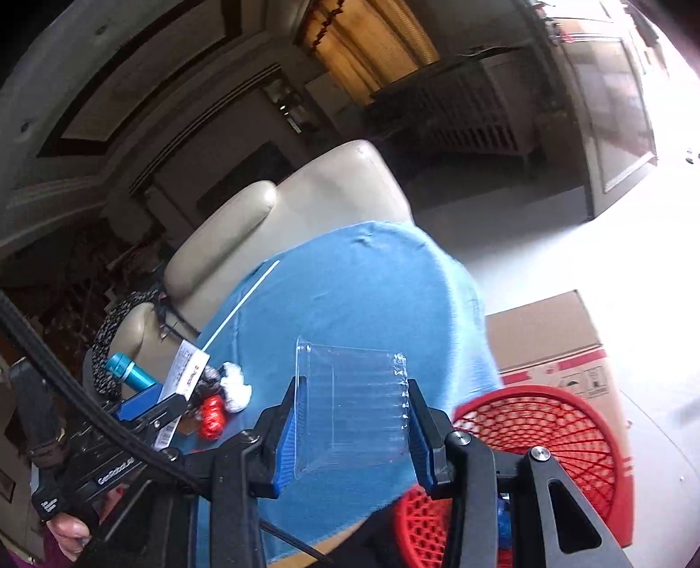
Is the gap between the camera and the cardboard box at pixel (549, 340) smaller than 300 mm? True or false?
False.
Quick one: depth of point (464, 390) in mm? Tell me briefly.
Looks like 255 mm.
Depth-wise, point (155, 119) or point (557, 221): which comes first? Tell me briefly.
It's point (557, 221).
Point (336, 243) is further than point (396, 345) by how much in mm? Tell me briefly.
It's 341 mm deeper.
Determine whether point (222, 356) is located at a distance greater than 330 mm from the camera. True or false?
True.
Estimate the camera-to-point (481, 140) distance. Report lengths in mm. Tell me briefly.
That's 1568 mm.
